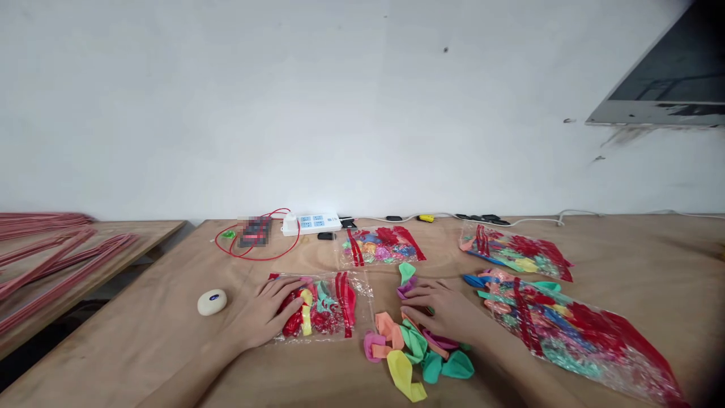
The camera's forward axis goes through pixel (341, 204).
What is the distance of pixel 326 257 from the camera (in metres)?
0.496

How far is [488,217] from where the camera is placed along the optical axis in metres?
0.705

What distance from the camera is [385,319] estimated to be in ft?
1.143

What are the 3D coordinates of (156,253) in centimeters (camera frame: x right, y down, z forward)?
(-80.3, 28.5, 77.9)

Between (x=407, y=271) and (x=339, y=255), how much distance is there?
17.9 cm

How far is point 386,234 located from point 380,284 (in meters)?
0.170

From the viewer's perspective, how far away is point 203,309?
1.160 ft

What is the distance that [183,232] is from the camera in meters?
0.726

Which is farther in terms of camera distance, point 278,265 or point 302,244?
point 302,244

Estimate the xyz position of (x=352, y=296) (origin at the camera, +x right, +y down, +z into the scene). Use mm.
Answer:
(22, 265, 383)

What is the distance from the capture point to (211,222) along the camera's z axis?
64.6 cm

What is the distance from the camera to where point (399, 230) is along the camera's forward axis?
566 mm

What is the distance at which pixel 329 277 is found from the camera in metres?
0.426

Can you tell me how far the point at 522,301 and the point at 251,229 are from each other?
2.385 feet

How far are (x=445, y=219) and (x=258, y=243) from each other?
66.8 cm

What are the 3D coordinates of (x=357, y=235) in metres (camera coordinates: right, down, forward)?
(0.047, 0.128, 0.531)

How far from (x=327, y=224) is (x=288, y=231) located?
0.126 metres

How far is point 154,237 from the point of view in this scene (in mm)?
570

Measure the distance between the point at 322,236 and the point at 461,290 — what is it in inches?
15.42
